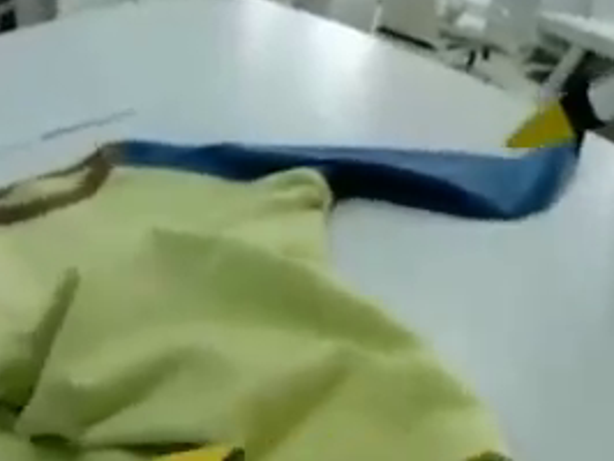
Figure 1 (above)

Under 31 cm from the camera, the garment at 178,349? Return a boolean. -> true
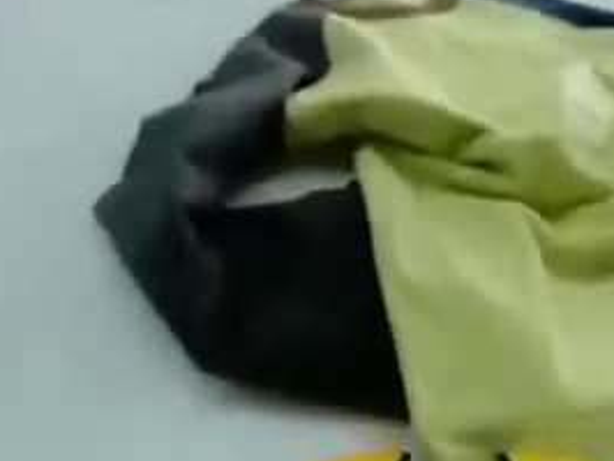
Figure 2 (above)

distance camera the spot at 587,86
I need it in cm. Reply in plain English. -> Estimated at 23.0 cm.
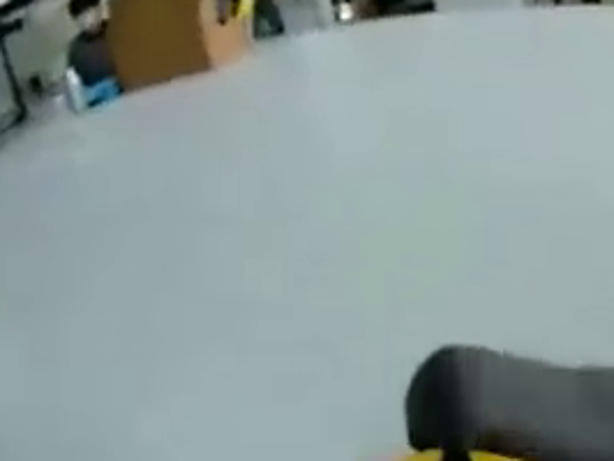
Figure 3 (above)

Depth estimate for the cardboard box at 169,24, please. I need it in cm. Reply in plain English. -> 94.2 cm from the camera.
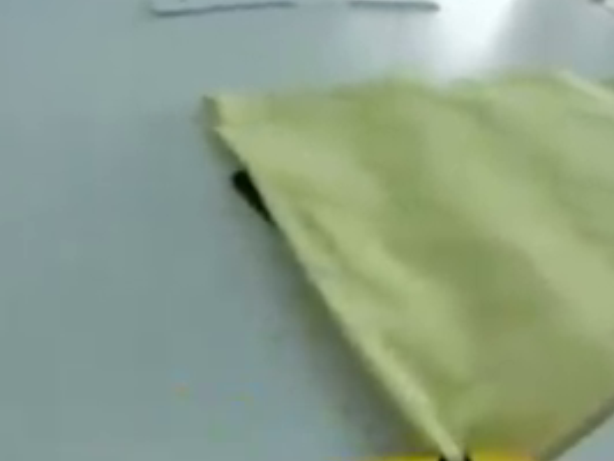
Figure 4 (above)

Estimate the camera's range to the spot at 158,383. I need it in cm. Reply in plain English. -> The spot at 158,383 sits about 14.4 cm away.
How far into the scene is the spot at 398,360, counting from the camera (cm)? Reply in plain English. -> The spot at 398,360 sits about 14.6 cm away.
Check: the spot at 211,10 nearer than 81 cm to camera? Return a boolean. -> true
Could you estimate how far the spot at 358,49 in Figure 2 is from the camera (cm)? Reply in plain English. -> Depth: 24.6 cm.
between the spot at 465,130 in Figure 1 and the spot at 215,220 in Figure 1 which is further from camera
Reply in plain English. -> The spot at 465,130 in Figure 1 is the farther one.
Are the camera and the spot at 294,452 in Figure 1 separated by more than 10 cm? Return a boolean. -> true
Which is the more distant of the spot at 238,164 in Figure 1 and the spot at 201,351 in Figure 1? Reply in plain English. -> The spot at 238,164 in Figure 1 is further away.
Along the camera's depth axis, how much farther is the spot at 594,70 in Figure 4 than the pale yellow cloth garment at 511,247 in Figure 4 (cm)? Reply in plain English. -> Depth difference is 20.8 cm.
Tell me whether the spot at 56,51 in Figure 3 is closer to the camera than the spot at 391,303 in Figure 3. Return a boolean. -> false
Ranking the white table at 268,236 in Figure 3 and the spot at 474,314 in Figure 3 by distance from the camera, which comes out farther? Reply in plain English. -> I'd go with the white table at 268,236 in Figure 3.
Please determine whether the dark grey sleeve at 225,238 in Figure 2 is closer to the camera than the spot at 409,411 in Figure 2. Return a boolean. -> false
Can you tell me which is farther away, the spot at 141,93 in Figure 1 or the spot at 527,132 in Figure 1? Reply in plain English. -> My answer is the spot at 141,93 in Figure 1.
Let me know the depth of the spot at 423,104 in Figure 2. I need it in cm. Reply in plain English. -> Roughly 20.1 cm from the viewpoint.
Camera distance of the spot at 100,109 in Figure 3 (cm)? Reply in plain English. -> Maybe 108.2 cm.
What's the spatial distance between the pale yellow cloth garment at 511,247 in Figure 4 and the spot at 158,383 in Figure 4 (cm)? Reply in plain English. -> Close to 13.9 cm.
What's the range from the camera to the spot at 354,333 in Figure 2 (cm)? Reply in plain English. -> Maybe 14.8 cm.
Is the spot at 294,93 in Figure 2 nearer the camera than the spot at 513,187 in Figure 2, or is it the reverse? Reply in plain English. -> The spot at 513,187 in Figure 2, I think.
